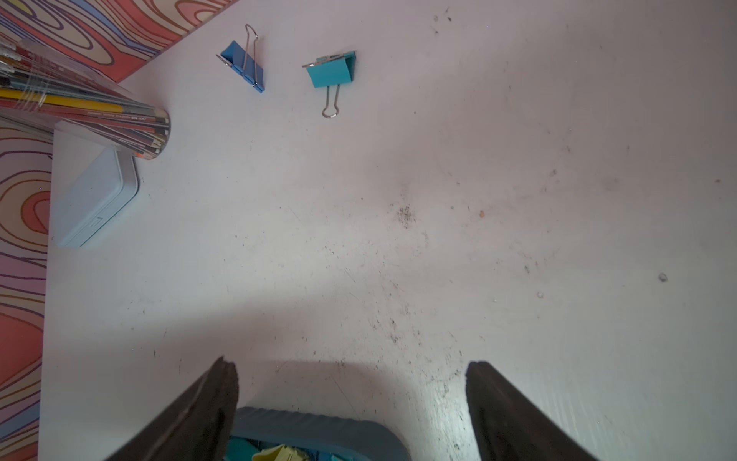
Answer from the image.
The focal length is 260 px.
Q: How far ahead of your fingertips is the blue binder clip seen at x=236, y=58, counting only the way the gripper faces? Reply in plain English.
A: 0.308m ahead.
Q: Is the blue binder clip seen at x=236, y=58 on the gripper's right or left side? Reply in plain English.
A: For the blue binder clip seen at x=236, y=58, it's left.
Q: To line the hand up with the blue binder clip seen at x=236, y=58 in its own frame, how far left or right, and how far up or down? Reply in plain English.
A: The alignment correction needed for the blue binder clip seen at x=236, y=58 in the gripper frame is 0.151m left and 0.123m up.
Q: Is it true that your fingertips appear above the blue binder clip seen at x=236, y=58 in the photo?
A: No.
